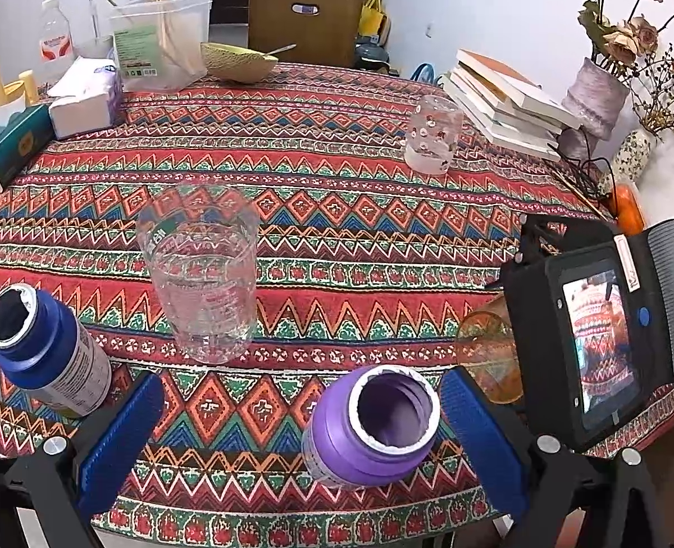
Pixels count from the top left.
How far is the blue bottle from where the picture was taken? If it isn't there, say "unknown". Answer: 5.1 in
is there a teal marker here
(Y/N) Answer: N
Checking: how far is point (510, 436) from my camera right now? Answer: 2.9 in
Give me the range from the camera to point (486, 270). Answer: 13.5 in
